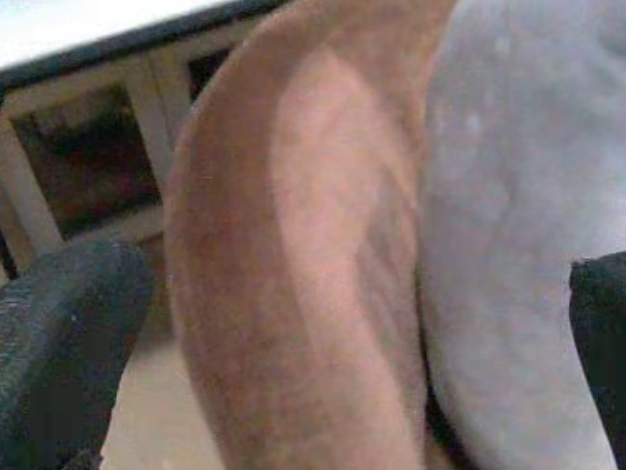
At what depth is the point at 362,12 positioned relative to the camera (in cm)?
61.5

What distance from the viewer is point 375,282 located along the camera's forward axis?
1.690 feet

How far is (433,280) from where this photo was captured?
0.50m

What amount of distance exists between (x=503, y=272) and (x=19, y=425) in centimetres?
40.6

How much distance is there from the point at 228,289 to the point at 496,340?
0.599ft

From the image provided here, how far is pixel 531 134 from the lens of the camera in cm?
40.3

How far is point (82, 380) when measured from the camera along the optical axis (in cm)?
7.5

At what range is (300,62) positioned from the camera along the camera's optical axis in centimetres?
57.5

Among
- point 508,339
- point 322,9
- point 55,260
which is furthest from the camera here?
point 322,9

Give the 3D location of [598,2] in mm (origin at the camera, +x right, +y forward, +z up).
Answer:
(150, 354, 122)

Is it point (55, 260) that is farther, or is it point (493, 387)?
point (493, 387)

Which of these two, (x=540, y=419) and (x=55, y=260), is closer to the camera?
(x=55, y=260)

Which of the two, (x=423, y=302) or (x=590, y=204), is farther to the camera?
(x=423, y=302)

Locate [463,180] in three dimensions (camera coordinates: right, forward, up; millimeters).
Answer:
(101, 456, 36)

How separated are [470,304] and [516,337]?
0.134ft

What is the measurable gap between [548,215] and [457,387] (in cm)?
16.1

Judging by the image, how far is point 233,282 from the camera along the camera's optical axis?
1.461 feet

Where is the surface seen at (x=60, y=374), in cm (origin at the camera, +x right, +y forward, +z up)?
(-2.6, 7.0, -1.4)

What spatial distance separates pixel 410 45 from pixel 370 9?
0.167ft

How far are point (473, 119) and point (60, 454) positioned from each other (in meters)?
0.41

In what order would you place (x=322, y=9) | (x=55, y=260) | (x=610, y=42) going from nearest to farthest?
1. (x=55, y=260)
2. (x=610, y=42)
3. (x=322, y=9)

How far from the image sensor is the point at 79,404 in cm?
7.5

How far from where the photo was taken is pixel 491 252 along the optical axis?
444mm
